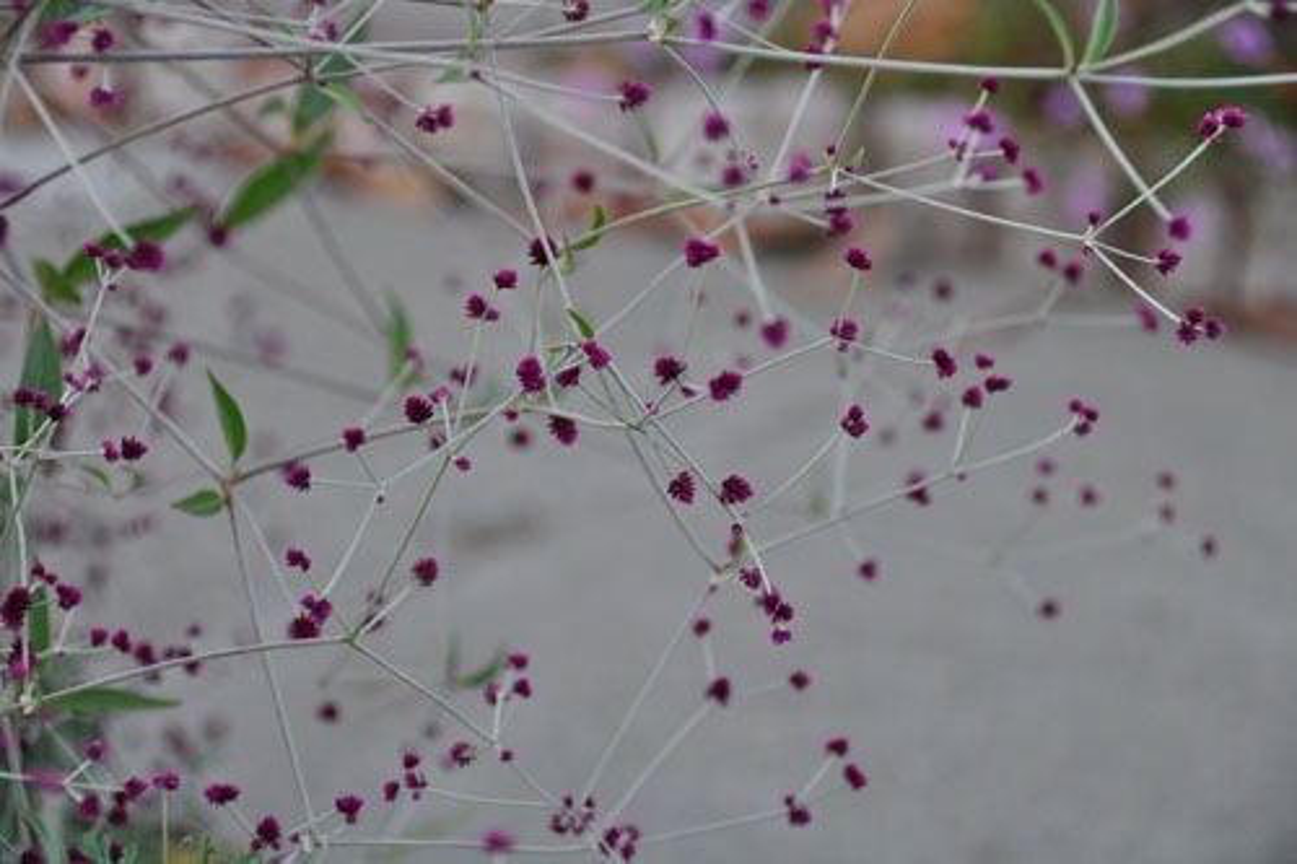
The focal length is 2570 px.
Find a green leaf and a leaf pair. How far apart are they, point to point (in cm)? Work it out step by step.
Green leaf: pixel (107, 701), depth: about 92.9 cm
Leaf pair: pixel (232, 442), depth: about 96.3 cm
Gap in the image plane: about 10.2 cm
Depth gap = 96.3 - 92.9 = 3.4 cm
Distance = sqrt(gap in the image plane^2 + depth gap^2) = sqrt(10.2^2 + 3.4^2) = 10.8 cm
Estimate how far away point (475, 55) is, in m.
0.89
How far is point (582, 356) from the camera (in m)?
0.86
